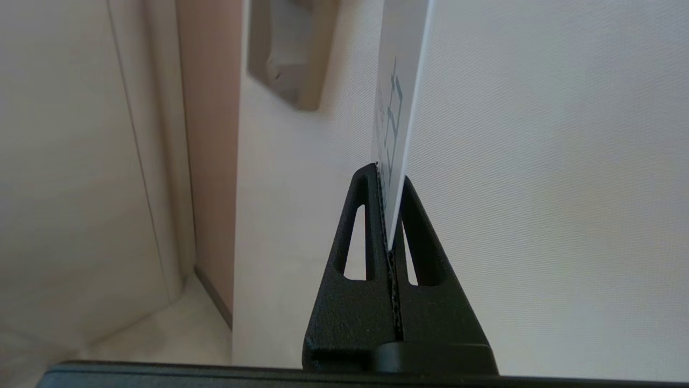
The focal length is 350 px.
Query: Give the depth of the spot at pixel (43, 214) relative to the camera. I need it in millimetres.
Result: Depth: 594 mm.
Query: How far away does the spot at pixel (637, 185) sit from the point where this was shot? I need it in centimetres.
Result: Its depth is about 16 cm.
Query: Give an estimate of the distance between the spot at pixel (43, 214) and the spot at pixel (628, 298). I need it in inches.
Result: About 31 in.
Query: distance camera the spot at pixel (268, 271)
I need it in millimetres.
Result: Roughly 492 mm.
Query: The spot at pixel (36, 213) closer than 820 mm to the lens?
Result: Yep.
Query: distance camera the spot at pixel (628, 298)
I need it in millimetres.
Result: The camera is 178 mm from the spot at pixel (628, 298).
